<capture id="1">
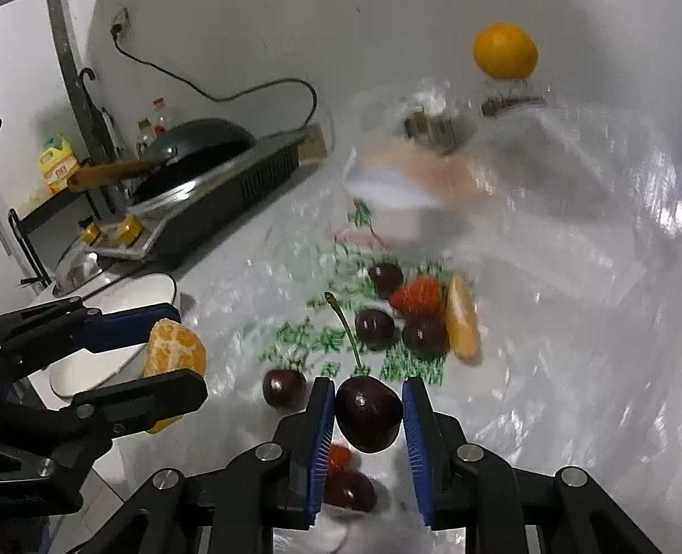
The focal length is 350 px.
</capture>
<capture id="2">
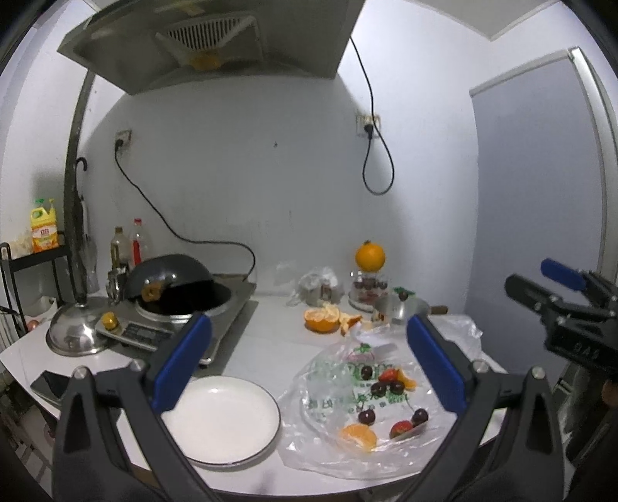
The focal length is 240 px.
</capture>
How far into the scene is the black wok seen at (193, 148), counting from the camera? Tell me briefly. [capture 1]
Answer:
Roughly 57.0 centimeters from the viewpoint.
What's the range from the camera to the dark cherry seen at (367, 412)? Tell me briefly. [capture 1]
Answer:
About 11.3 centimeters.
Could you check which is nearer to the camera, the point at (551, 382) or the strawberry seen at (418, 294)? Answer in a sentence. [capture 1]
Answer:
Pretty sure it's the point at (551, 382).
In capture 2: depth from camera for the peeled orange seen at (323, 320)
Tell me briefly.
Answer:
About 57.3 centimeters from the camera.
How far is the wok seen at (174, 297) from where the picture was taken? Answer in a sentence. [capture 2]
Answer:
The depth is 51.4 centimeters.
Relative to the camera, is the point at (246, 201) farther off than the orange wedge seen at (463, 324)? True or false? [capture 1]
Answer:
True
